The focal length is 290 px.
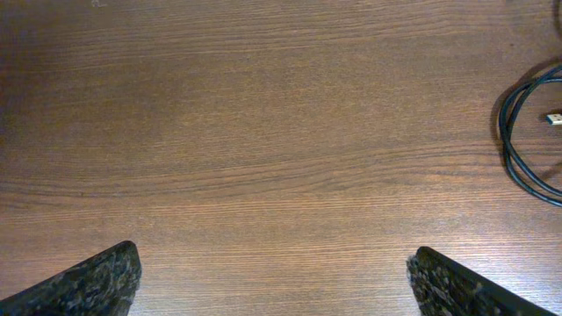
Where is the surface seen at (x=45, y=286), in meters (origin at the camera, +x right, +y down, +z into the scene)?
(-0.052, 0.028, 0.062)

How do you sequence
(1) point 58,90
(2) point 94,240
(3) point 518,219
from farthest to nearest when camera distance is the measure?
(1) point 58,90, (2) point 94,240, (3) point 518,219

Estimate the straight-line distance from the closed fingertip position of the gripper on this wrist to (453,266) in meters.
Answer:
0.052

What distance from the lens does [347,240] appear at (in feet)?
0.965

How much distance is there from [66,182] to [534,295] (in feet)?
1.669

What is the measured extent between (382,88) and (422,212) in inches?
5.55

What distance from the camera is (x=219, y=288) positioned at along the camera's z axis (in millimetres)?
296

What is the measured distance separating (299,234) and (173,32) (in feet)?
0.941

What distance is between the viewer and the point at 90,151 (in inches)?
13.17

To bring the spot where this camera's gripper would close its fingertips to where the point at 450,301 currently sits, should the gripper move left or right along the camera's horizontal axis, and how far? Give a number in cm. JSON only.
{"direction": "right", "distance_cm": 4.7}

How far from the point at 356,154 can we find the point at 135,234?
0.843 ft

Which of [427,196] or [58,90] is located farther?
[58,90]

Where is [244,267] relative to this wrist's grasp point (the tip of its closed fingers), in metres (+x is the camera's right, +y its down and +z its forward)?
(-0.038, 0.080, 0.203)

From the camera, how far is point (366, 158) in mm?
307

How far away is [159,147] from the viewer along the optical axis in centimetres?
32.8

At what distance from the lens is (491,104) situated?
0.306 m

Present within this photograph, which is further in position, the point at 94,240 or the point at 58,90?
the point at 58,90

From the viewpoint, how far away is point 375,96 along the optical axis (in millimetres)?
317

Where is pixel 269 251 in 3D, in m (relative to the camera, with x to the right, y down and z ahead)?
(-0.013, 0.097, 0.299)

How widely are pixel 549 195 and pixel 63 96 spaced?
1.827ft

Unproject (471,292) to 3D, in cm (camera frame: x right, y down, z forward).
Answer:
(4.7, 3.3, 6.9)

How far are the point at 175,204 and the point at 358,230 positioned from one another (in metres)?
0.200

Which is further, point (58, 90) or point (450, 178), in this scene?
point (58, 90)

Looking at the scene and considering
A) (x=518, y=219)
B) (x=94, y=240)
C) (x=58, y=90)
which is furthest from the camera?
(x=58, y=90)

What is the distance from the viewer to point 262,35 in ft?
1.121

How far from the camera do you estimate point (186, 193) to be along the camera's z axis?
0.316 m

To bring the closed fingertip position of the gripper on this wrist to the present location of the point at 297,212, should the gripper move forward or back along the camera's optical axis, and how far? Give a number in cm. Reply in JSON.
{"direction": "forward", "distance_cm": 20.8}
